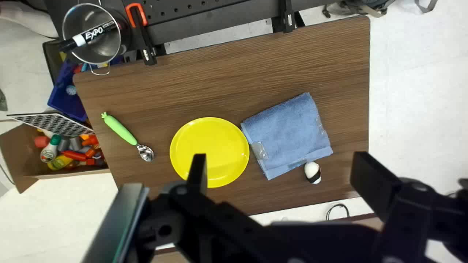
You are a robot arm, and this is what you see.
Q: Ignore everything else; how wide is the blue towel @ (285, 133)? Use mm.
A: 168 mm
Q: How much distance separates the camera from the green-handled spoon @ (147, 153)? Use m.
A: 0.625 m
